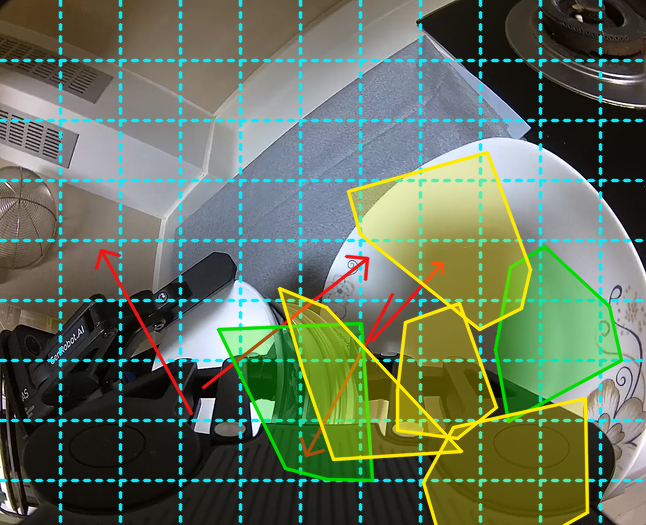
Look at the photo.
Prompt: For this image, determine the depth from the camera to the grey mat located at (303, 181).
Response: Approximately 0.332 metres.

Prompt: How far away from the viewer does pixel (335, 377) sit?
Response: Approximately 0.125 metres.

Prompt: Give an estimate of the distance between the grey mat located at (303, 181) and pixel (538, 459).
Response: Approximately 0.330 metres.

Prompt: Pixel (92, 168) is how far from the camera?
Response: Approximately 0.338 metres.

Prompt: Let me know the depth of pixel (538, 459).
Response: Approximately 0.042 metres.

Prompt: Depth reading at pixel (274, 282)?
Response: Approximately 0.324 metres.

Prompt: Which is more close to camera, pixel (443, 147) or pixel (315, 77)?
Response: Pixel (443, 147).

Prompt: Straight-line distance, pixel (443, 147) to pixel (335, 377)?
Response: Approximately 0.206 metres.

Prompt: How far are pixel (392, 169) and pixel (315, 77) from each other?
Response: Approximately 0.241 metres.

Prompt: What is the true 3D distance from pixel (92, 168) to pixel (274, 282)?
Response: Approximately 0.343 metres.

